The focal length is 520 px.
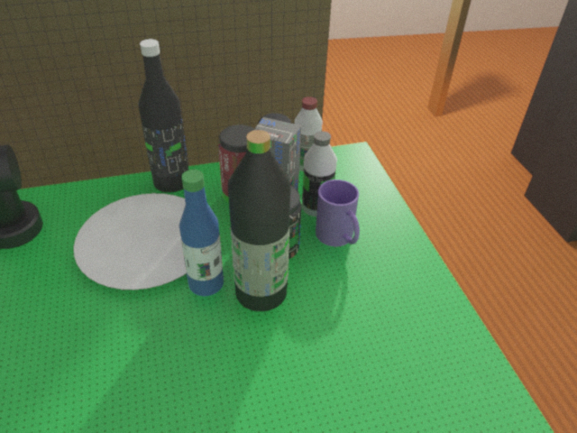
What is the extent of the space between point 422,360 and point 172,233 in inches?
19.46

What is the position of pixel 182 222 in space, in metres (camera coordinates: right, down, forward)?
(-0.159, 0.009, 0.783)

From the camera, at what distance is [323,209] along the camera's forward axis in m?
0.922

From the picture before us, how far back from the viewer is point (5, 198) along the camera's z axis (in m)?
0.900

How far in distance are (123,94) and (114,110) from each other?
55 millimetres

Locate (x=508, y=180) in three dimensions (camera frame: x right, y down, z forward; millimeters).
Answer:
(1090, -177, 2599)

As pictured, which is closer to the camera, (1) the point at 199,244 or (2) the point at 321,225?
(1) the point at 199,244

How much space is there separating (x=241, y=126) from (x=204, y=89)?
465 millimetres

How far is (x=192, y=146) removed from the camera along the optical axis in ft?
4.951

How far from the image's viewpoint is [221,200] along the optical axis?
1.054m

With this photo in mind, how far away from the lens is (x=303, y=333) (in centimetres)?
82.5

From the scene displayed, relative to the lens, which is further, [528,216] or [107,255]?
[528,216]

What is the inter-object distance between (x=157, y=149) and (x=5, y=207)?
0.280 m

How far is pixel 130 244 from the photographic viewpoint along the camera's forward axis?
952 millimetres

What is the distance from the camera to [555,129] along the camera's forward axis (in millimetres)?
2237

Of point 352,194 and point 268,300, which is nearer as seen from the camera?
point 268,300

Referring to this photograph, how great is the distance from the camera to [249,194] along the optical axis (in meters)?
0.694
